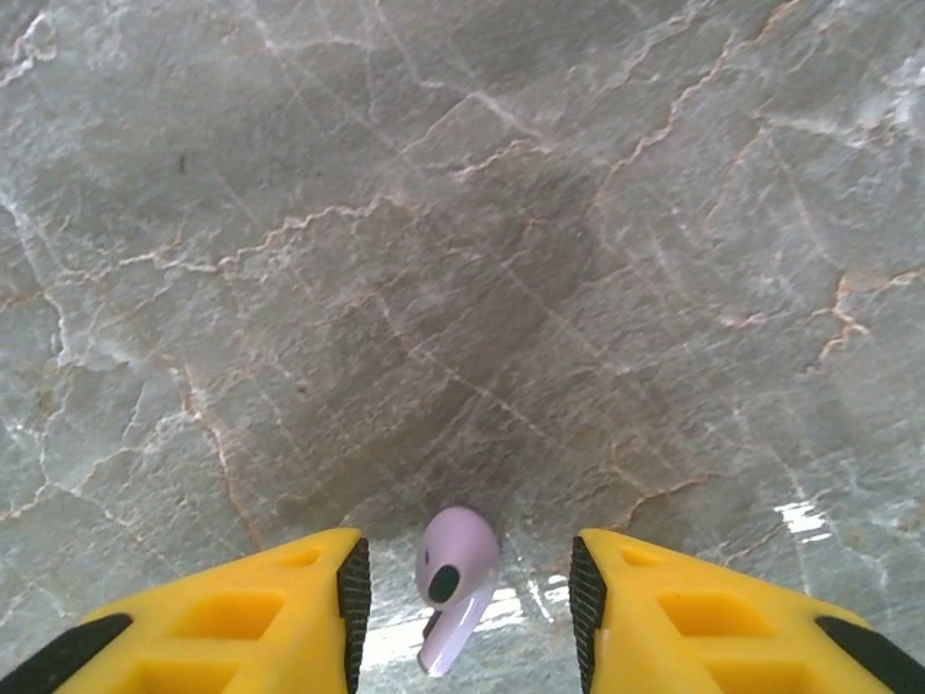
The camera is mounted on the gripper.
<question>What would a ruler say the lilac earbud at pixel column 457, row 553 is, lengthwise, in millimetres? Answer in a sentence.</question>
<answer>The estimated length of the lilac earbud at pixel column 457, row 553 is 26 millimetres.</answer>
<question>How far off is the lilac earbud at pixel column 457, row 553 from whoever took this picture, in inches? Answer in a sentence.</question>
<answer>The lilac earbud at pixel column 457, row 553 sits 3.6 inches from the camera.</answer>
